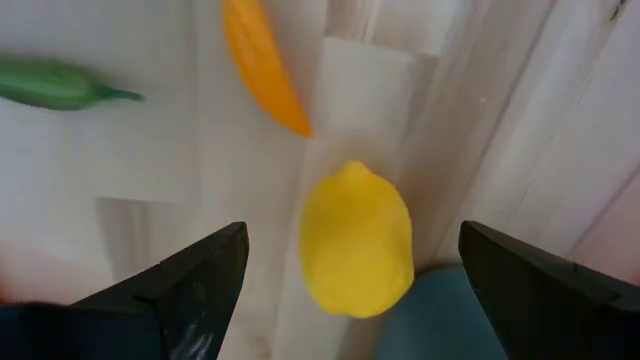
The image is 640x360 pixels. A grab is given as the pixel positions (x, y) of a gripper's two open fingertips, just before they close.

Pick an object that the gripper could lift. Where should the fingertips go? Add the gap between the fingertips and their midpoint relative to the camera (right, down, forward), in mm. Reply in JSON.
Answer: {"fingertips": [[271, 235], [428, 200]], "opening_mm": 68, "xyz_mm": [11, 15, 139]}

